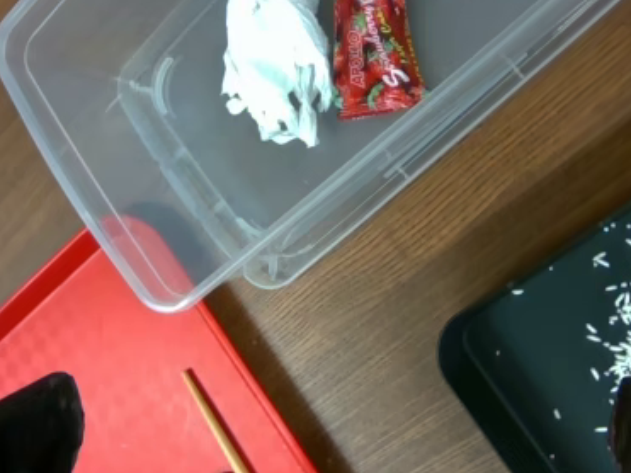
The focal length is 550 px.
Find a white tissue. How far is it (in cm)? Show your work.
Position in the image: (274, 56)
Edges: (225, 49), (327, 55)
Apparent size = √((327 - 225)² + (55 - 49)²) = 102 px
Real size ≈ 6.2 cm
Depth = focal length × real size / apparent size = 550 × 6.2 / 102 = 33.4 cm
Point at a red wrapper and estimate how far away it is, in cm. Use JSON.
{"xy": [368, 21], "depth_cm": 31.3}
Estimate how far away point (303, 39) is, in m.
0.315
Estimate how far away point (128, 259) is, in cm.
26.0
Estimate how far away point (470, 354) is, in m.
0.313
